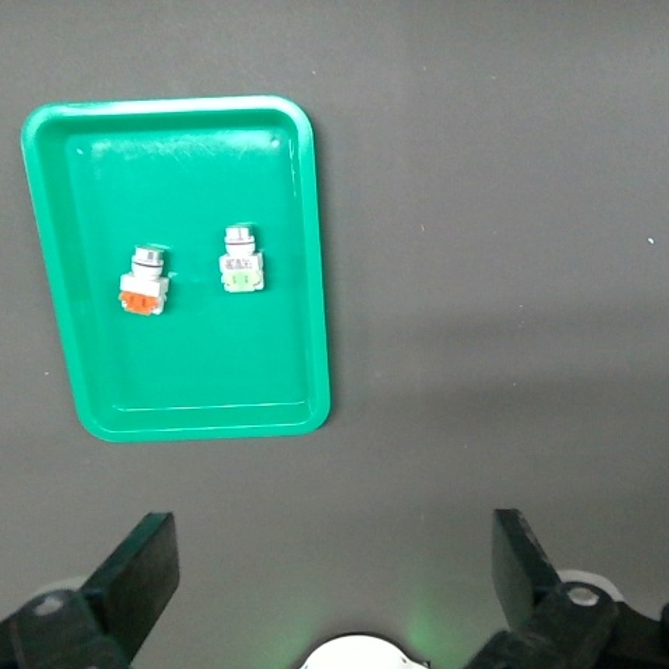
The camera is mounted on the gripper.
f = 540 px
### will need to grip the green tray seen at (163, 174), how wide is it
I'd say 25.9 centimetres.

